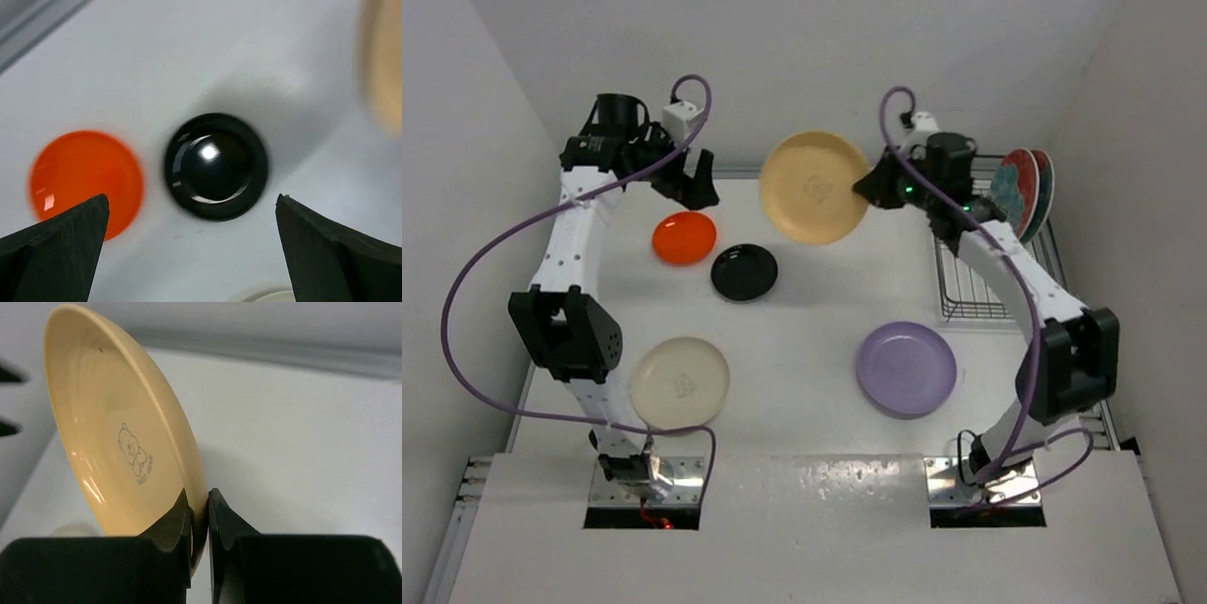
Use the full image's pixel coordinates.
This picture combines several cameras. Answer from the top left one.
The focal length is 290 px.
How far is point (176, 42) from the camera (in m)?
0.411
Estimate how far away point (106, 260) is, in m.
0.397
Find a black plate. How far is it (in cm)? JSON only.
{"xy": [217, 166], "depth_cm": 40.8}
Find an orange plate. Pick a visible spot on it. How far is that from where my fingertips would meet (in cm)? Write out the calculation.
Where the fingertips would meet: at (190, 202), depth ≈ 14.9 cm
Orange plate: at (83, 177), depth ≈ 39.4 cm
Ahead = object depth − fingertip depth = 39.4 − 14.9 = 24.5 cm
Right of the fingertips ≈ -15.8 cm
Down from the fingertips ≈ -0.3 cm
Distance = √(ahead² + right² + down²) = √(24.5² + (-15.8)² + (-0.3)²) = 29.2 cm
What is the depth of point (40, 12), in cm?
39.6
